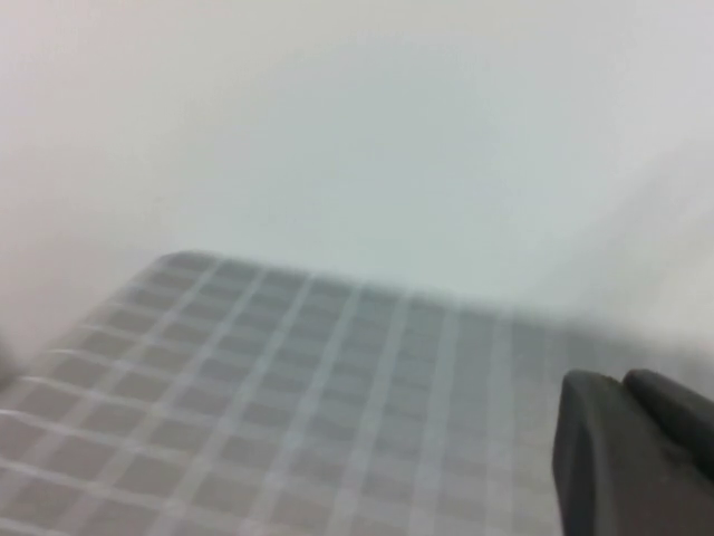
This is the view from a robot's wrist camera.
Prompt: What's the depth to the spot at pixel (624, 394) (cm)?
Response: Maybe 10.6 centimeters.

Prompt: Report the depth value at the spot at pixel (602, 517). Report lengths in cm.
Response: Its depth is about 7.5 centimeters.

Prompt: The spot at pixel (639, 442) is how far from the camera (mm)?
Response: Roughly 90 millimeters from the viewpoint.

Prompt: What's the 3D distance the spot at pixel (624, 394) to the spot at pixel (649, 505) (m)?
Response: Just about 0.032 meters.

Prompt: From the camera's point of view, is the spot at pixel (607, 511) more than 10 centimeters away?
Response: Nope

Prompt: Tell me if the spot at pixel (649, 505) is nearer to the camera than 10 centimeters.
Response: Yep

